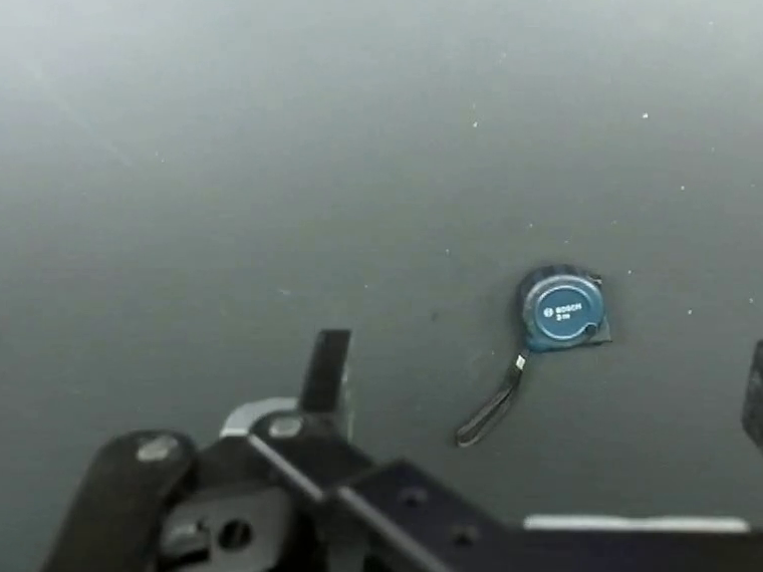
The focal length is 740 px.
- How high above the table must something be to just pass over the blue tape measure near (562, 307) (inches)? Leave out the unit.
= 1.4
